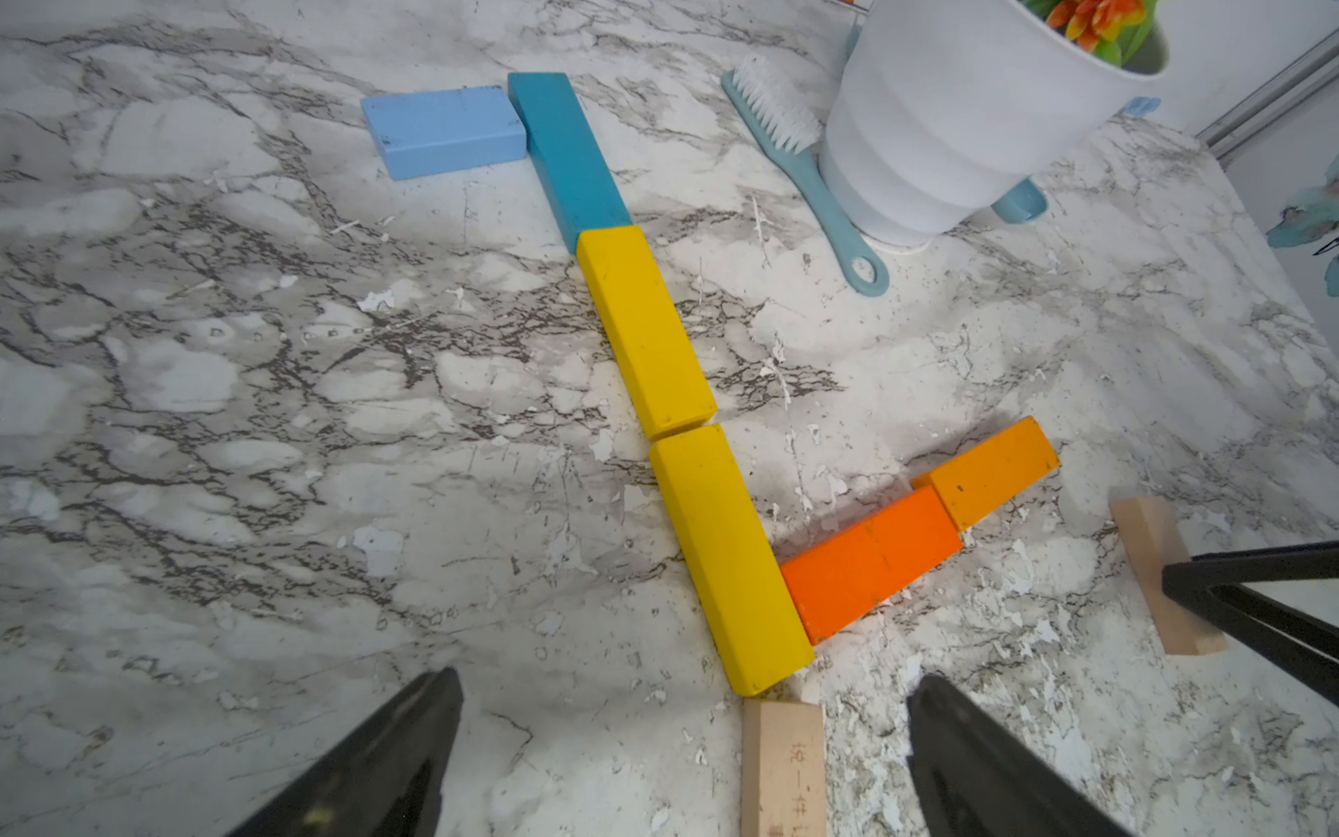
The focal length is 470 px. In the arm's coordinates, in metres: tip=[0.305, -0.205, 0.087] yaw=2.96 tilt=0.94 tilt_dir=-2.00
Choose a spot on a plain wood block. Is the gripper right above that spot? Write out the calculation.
Plain wood block: at (783, 800)
Where the gripper would land: (606, 677)
Offset right in the image ~ 0.057 m
Offset up in the image ~ -0.033 m
Image right, in the arm's axes = (cos(yaw), sin(yaw)) = (cos(2.96), sin(2.96)) = (-0.984, 0.181)
Image up, in the arm's axes = (-sin(yaw), cos(yaw)) = (-0.181, -0.984)
Move = offset right * image right + offset up * image up = 0.057 * (-0.984, 0.181) + (-0.033) * (-0.181, -0.984) = (-0.050, 0.043) m
New position = tip + move = (0.305, -0.205) + (-0.050, 0.043) = (0.255, -0.162) m
Length of the move = sqrt((-0.050)**2 + 0.043**2) = 0.066 m
Lined up (within 0.02 m)? 0.066 >= 0.02, so no
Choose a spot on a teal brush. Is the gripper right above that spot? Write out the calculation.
Teal brush: at (764, 97)
Where the gripper would land: (606, 677)
Offset right in the image ~ 0.072 m
Offset up in the image ~ 0.290 m
Image right, in the arm's axes = (cos(yaw), sin(yaw)) = (cos(2.96), sin(2.96)) = (-0.984, 0.181)
Image up, in the arm's axes = (-sin(yaw), cos(yaw)) = (-0.181, -0.984)
Move = offset right * image right + offset up * image up = 0.072 * (-0.984, 0.181) + 0.290 * (-0.181, -0.984) = (-0.123, -0.272) m
New position = tip + move = (0.305, -0.205) + (-0.123, -0.272) = (0.182, -0.477) m
Length of the move = sqrt((-0.123)**2 + (-0.272)**2) = 0.299 m
Lined up (within 0.02 m)? 0.299 >= 0.02, so no
